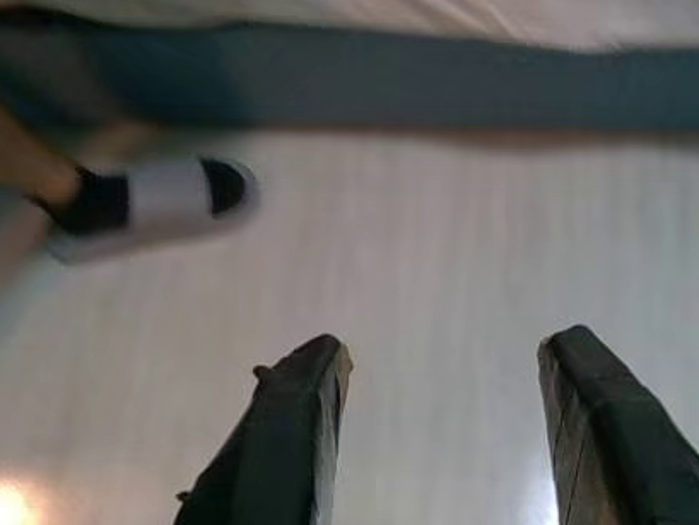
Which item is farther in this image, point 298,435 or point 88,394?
point 88,394

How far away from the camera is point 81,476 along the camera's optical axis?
2.511ft

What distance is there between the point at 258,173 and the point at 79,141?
0.900ft

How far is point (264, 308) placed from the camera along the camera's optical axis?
793 mm

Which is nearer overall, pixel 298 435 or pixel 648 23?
pixel 298 435

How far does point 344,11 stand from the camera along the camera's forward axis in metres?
0.65

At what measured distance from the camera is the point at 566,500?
0.296ft

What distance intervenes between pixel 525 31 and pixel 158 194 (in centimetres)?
46.6

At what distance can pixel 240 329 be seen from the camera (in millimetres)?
790

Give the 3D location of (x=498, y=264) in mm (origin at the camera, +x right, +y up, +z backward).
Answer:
(162, -2, -744)

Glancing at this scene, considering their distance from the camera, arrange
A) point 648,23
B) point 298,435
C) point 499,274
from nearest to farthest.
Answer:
point 298,435
point 648,23
point 499,274

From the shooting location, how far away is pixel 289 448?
0.07 metres

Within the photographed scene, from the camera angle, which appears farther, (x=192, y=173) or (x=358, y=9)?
(x=192, y=173)

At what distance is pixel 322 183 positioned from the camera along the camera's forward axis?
2.756 feet

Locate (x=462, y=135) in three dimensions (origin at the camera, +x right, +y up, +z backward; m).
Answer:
(0.135, 0.151, -0.822)

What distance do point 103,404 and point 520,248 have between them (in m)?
0.50

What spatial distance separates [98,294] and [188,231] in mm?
136

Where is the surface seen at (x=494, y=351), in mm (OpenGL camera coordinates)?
(150, -92, -705)

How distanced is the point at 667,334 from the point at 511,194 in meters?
0.22

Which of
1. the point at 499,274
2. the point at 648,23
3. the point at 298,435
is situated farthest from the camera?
the point at 499,274

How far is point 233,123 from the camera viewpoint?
90.7cm

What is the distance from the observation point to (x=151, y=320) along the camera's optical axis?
82.7 cm

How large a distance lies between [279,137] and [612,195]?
41.1 centimetres
